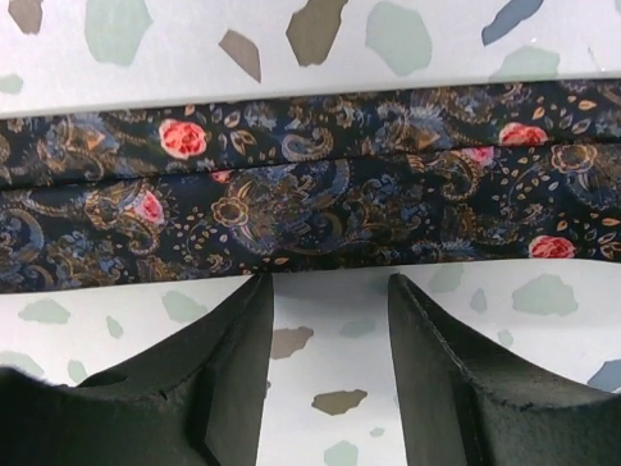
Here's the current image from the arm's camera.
How far away from the viewer does the point at [316, 17] sit?
A. 0.08 meters
B. 0.12 meters
C. 0.19 meters
Answer:
B.
distance camera the point at [269, 31]
A. 0.12 meters
B. 0.07 meters
Answer:
A.
is the point at [245, 32] closer than 0.16 meters to the camera
A. No
B. Yes
Answer:
B.
Tell me the distance between the camera and the point at [588, 319].
A. 0.47 meters
B. 0.15 meters
C. 0.22 meters
D. 0.32 meters
Answer:
B.
How far away from the viewer does the point at [283, 179] sit?
A. 0.08 meters
B. 0.13 meters
C. 0.40 meters
D. 0.23 meters
Answer:
B.
Who is nearer to the camera, the point at [279, 309] or the point at [452, 96]?
A. the point at [279, 309]
B. the point at [452, 96]
Answer:
B.
distance the point at [279, 309] and the point at [269, 31]
A. 0.18 meters
B. 0.39 meters
C. 0.08 meters
Answer:
C.
